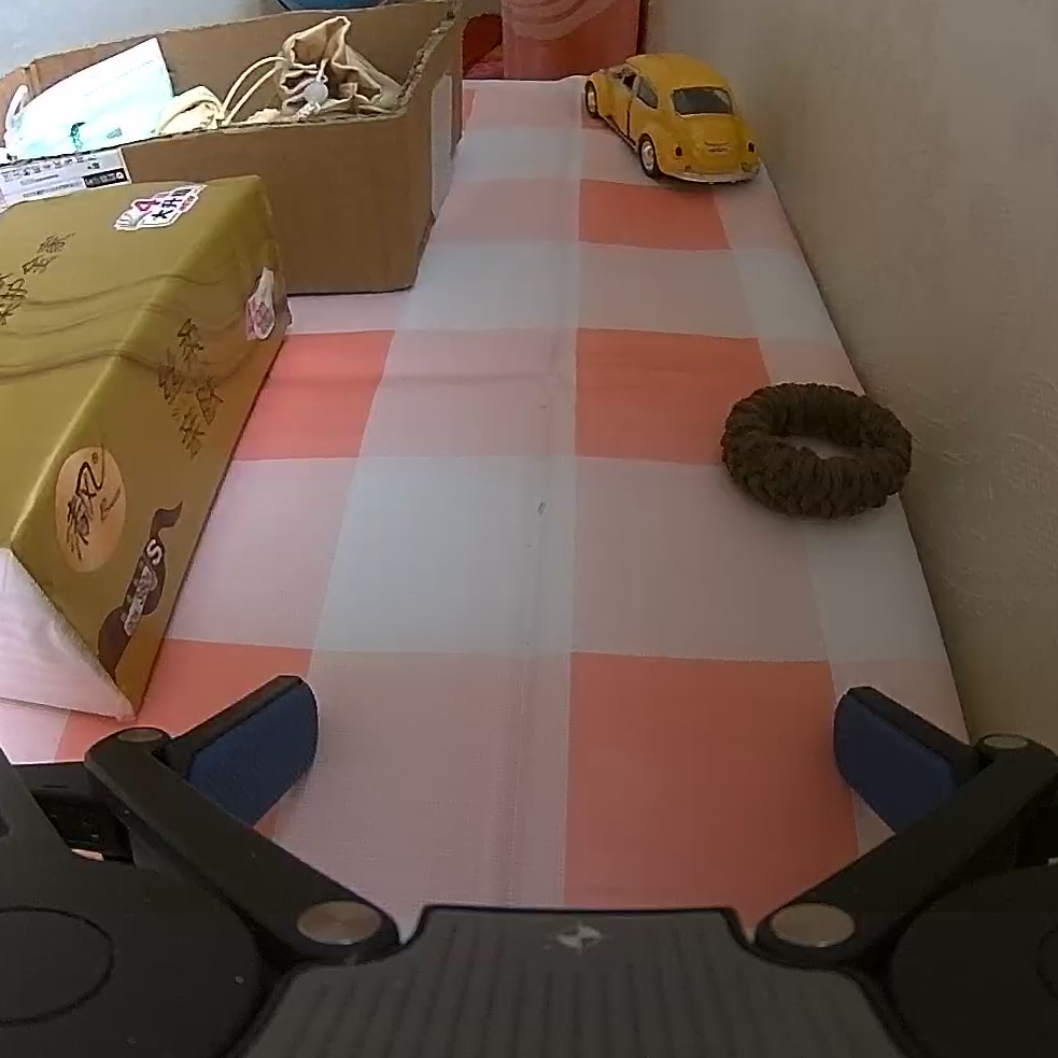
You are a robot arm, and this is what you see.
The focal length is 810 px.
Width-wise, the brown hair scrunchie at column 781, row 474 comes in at 4.7 centimetres.
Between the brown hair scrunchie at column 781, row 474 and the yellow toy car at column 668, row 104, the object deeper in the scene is the yellow toy car.
